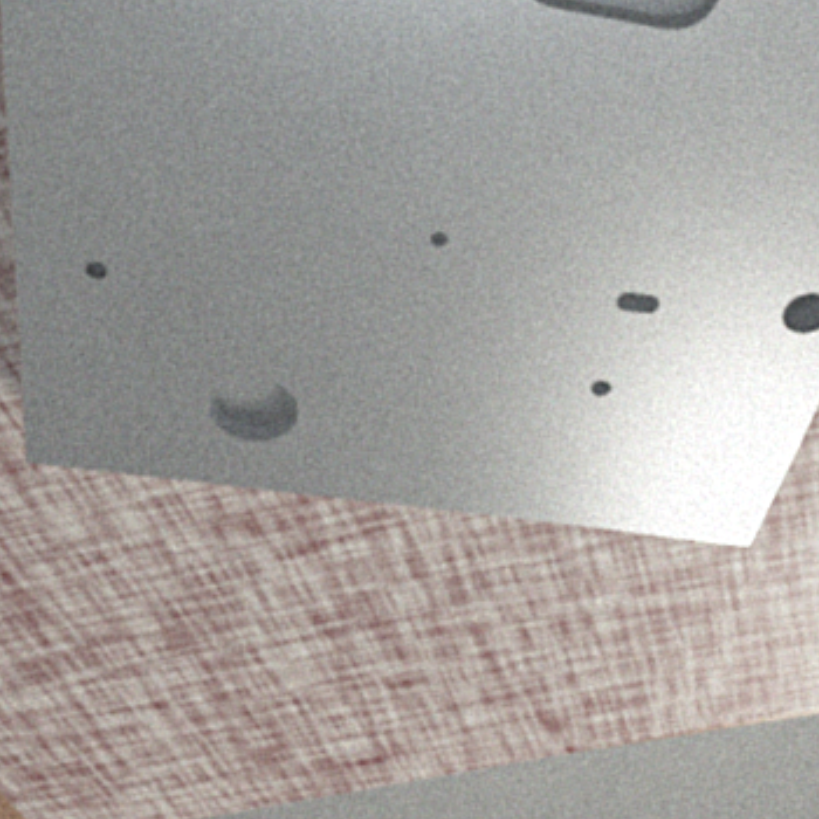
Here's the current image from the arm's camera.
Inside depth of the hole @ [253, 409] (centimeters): 0.6
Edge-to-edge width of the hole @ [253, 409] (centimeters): 2.3
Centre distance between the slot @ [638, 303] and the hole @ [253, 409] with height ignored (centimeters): 10.2
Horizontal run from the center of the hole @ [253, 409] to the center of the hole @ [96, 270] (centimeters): 5.4
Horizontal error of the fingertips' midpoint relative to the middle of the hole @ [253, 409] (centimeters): 14.0
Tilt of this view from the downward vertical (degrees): 42
